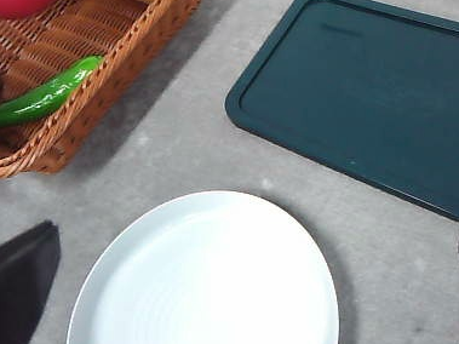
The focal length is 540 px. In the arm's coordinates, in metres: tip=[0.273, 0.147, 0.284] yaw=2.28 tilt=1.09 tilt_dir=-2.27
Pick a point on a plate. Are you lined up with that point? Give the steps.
Plate: pixel (204, 303)
Going straight down, the gripper lands: below the picture
Offset right in the picture ≈ -0.111 m
Offset up in the picture ≈ 0.079 m
Picture right, in the arm's axes = (cos(yaw), sin(yaw)) = (cos(2.28), sin(2.28)) = (-0.651, 0.759)
Picture up, in the arm's axes = (-sin(yaw), cos(yaw)) = (-0.759, -0.651)
Move = offset right × picture right + offset up × picture up = -0.111 × (-0.651, 0.759) + 0.079 × (-0.759, -0.651) = (0.012, -0.136) m
Goal = tip + move = (0.273, 0.147) + (0.012, -0.136) = (0.285, 0.011) m
Length of the move = √(0.012² + (-0.136)²) = 0.137 m
Lined up (within 0.02 m)? 0.137 ≥ 0.02, so no
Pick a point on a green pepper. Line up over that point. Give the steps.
Green pepper: pixel (21, 102)
Going straight down, the gripper lands: below the picture
Offset right in the picture ≈ -0.275 m
Offset up in the picture ≈ 0.253 m
Picture right, in the arm's axes = (cos(yaw), sin(yaw)) = (cos(2.28), sin(2.28)) = (-0.651, 0.759)
Picture up, in the arm's axes = (-sin(yaw), cos(yaw)) = (-0.759, -0.651)
Move = offset right × picture right + offset up × picture up = -0.275 × (-0.651, 0.759) + 0.253 × (-0.759, -0.651) = (-0.013, -0.373) m
Goal = tip + move = (0.273, 0.147) + (-0.013, -0.373) = (0.260, -0.226) m
Length of the move = √((-0.013)² + (-0.373)²) = 0.373 m
Lined up before moving (within 0.02 m)? 0.373 ≥ 0.02, so no
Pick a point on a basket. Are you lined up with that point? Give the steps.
Basket: pixel (153, 11)
Going straight down, the gripper lands: below the picture
Offset right in the picture ≈ -0.145 m
Offset up in the picture ≈ 0.305 m
Picture right, in the arm's axes = (cos(yaw), sin(yaw)) = (cos(2.28), sin(2.28)) = (-0.651, 0.759)
Picture up, in the arm's axes = (-sin(yaw), cos(yaw)) = (-0.759, -0.651)
Move = offset right × picture right + offset up × picture up = -0.145 × (-0.651, 0.759) + 0.305 × (-0.759, -0.651) = (-0.137, -0.309) m
Goal = tip + move = (0.273, 0.147) + (-0.137, -0.309) = (0.136, -0.162) m
Length of the move = √((-0.137)² + (-0.309)²) = 0.338 m
Lined up (within 0.02 m)? 0.338 ≥ 0.02, so no
